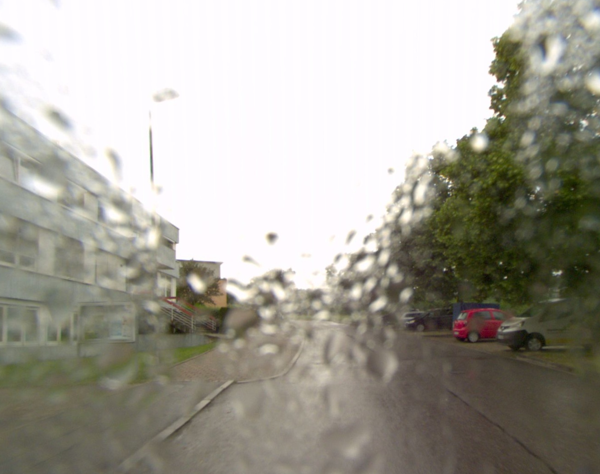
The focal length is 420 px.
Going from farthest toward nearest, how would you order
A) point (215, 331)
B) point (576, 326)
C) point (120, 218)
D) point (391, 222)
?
point (215, 331) > point (120, 218) > point (391, 222) > point (576, 326)

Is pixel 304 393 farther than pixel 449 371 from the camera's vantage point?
No

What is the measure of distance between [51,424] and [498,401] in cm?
746

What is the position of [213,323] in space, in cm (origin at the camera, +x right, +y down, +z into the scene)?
(-623, 651, 3100)

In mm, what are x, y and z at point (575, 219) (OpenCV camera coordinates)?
(6007, -392, 8677)

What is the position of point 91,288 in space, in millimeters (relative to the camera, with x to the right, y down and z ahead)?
(-10407, 2781, 22341)

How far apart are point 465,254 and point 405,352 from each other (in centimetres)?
512

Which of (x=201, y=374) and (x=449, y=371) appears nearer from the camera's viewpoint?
(x=449, y=371)

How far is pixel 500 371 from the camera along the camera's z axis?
33.0 ft

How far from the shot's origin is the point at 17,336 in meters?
17.6

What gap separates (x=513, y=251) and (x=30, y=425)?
1109 cm

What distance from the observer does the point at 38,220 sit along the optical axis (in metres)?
19.2

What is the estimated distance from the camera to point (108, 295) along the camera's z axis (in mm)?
23768

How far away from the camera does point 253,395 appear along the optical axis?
863 cm

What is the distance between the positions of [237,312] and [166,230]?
830cm

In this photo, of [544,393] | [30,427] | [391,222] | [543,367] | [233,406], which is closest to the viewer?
[30,427]

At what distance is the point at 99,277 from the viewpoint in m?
23.3

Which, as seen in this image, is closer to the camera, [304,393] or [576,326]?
[304,393]

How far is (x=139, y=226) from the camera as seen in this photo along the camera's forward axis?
1127 inches

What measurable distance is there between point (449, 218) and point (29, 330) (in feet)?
57.7

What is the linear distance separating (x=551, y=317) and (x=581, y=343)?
128 cm

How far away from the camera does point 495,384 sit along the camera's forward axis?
8502 mm

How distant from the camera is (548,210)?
36.4 ft
